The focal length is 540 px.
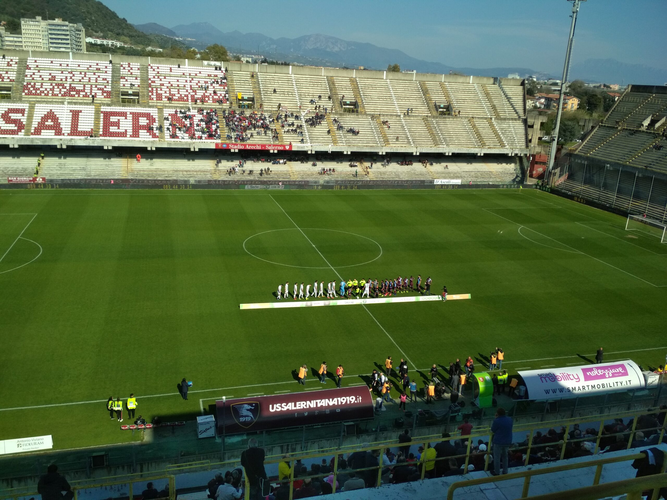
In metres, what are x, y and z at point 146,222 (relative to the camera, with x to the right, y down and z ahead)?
(-13.90, -2.06, 39.75)

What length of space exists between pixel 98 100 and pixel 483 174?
144ft

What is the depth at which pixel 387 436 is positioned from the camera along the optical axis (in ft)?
57.6

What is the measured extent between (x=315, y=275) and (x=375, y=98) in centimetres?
4191

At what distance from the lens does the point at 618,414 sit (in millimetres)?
13008

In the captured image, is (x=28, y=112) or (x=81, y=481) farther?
(x=28, y=112)

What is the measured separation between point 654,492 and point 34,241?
122 ft

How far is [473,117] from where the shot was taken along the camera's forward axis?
68.4 m

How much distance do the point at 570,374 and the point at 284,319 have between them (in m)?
12.8

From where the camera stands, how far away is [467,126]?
66812 millimetres

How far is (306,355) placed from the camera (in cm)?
2303

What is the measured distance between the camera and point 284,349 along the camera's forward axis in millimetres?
23344

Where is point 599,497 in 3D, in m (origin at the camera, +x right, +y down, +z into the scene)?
(1.87, 1.74, 3.76)

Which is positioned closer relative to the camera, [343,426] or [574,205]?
[343,426]

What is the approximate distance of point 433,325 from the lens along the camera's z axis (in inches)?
1038

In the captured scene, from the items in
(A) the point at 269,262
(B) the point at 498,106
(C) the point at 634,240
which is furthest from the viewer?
(B) the point at 498,106

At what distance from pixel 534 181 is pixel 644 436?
5726 centimetres

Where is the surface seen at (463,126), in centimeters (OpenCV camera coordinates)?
(1612, -1534, 6656)

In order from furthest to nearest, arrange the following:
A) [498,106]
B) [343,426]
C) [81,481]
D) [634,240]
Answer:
[498,106]
[634,240]
[343,426]
[81,481]

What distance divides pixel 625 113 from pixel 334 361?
54077mm

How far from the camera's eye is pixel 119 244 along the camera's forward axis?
3459cm

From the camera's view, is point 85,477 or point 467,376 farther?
point 467,376

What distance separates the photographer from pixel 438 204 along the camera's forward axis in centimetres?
5066
